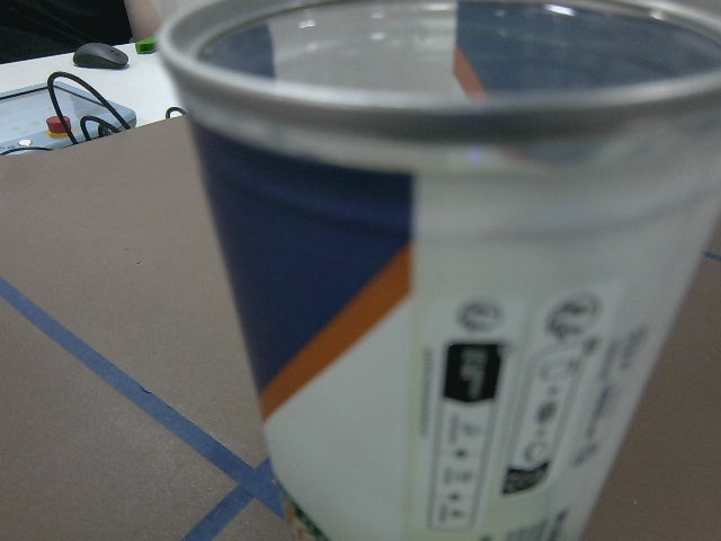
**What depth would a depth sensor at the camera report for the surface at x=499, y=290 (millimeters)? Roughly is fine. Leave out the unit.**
127

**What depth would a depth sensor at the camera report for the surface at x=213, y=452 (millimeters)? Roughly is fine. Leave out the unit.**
253

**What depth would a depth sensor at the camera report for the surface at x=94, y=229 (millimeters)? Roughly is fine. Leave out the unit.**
400

